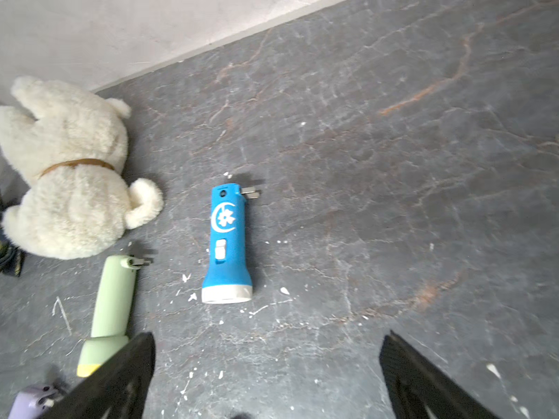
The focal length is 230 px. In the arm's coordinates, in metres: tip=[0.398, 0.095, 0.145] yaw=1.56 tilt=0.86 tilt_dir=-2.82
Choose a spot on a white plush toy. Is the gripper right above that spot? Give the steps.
White plush toy: at (65, 147)
Going straight down, the gripper lands at: (323, 318)
Gap right in the image ≈ -0.300 m
Gap up in the image ≈ 0.183 m
Image right, in the arm's axes = (cos(yaw), sin(yaw)) = (cos(1.56), sin(1.56)) = (0.011, 1.000)
Image up, in the arm's axes = (-sin(yaw), cos(yaw)) = (-1.000, 0.011)
Move = gap right × image right + gap up × image up = -0.300 × (0.011, 1.000) + 0.183 × (-1.000, 0.011) = (-0.186, -0.298) m
Target = tip + move = (0.398, 0.095) + (-0.186, -0.298) = (0.212, -0.203) m
Distance to move = √((-0.186)² + (-0.298)²) = 0.351 m
Lined up (within 0.02 m)? 0.351 ≥ 0.02, so no
